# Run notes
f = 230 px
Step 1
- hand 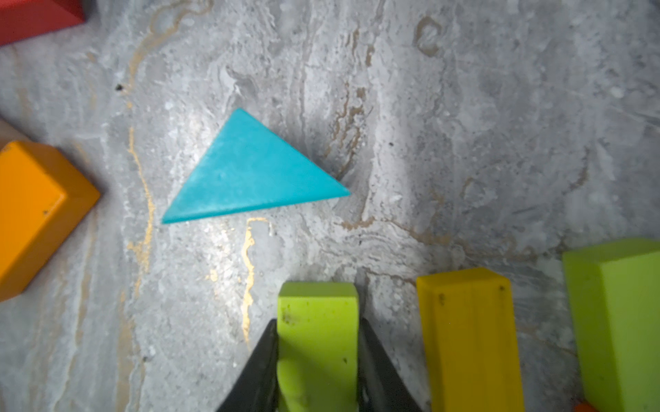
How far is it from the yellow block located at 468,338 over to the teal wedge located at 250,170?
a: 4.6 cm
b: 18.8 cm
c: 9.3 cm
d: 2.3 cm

c: 9.3 cm

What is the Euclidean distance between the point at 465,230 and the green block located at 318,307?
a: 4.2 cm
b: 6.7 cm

b: 6.7 cm

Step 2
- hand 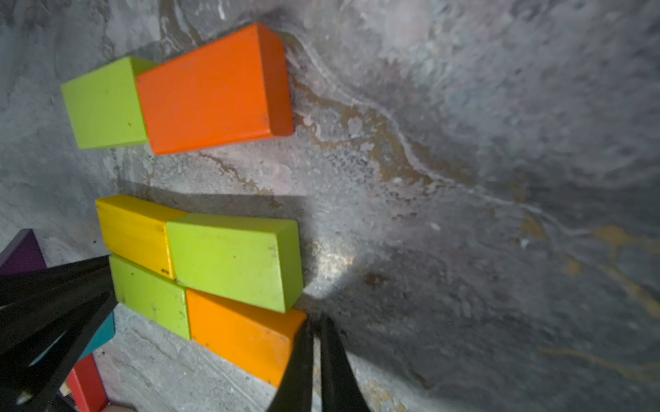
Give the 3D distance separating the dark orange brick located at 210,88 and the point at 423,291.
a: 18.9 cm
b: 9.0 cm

b: 9.0 cm

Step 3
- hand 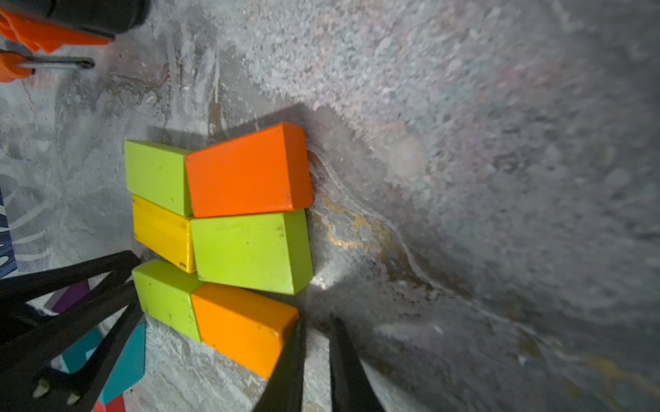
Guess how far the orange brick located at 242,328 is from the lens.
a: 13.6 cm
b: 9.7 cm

b: 9.7 cm

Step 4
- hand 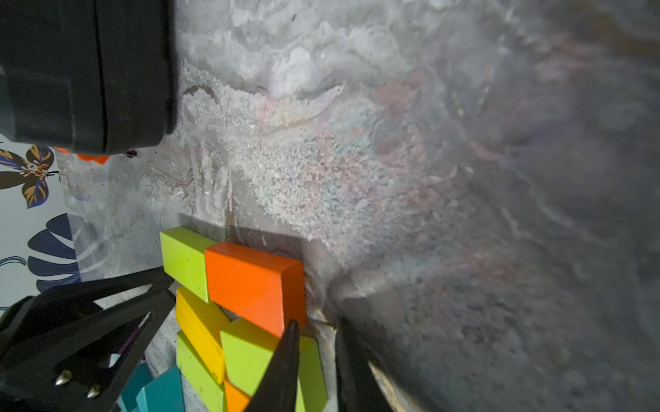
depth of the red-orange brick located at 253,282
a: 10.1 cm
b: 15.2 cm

a: 10.1 cm

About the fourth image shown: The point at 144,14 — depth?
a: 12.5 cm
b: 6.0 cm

a: 12.5 cm

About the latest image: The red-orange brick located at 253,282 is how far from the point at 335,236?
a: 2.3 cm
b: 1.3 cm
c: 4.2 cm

c: 4.2 cm

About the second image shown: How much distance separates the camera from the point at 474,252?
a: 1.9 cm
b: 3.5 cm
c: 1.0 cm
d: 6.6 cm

d: 6.6 cm

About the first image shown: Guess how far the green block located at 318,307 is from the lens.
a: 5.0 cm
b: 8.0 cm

b: 8.0 cm

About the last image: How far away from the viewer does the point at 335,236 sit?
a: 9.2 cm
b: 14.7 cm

a: 9.2 cm

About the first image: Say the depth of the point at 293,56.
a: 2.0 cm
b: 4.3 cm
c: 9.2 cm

c: 9.2 cm

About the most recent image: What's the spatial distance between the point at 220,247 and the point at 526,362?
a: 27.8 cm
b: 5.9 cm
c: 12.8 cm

c: 12.8 cm

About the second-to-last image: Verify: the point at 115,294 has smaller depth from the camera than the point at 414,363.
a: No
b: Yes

a: No

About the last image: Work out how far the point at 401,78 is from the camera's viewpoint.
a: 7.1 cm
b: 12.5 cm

a: 7.1 cm

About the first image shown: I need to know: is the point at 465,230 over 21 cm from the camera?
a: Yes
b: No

b: No

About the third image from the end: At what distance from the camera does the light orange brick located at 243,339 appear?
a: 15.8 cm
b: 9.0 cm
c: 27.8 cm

b: 9.0 cm

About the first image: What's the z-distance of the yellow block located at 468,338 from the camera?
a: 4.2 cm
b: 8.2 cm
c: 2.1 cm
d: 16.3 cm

b: 8.2 cm

